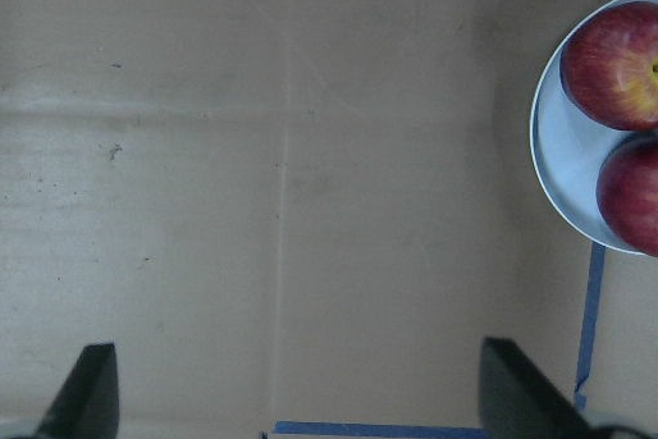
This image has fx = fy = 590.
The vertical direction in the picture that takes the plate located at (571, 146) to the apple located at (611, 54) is up.
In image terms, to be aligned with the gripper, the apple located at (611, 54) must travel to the left.
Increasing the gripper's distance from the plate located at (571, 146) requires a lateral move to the left.
